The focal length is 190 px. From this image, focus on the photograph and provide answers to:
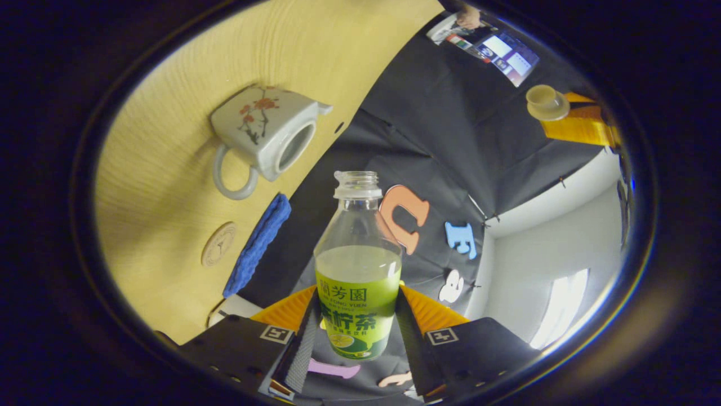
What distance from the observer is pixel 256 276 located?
1.705 ft

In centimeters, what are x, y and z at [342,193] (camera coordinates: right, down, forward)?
(-1.3, -1.0, 11.2)

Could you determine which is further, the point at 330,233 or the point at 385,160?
the point at 385,160

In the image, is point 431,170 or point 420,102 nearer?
point 420,102

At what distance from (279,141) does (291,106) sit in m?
0.027

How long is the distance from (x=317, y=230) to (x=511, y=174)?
127.7cm

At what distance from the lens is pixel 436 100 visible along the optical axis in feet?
2.272

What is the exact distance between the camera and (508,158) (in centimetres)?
86.7

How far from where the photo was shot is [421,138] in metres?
0.991

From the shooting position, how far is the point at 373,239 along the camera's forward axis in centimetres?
10.6

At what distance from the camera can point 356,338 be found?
0.099 meters

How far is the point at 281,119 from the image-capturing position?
3.29 inches

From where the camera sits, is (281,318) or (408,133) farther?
(408,133)

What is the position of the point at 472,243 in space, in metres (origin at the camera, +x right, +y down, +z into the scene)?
(0.851, 0.320, 1.192)

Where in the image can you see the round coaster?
(219,245)

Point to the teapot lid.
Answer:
(544, 102)

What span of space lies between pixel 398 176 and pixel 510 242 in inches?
100.36

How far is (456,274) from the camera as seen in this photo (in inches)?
40.09

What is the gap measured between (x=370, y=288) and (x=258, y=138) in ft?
0.373
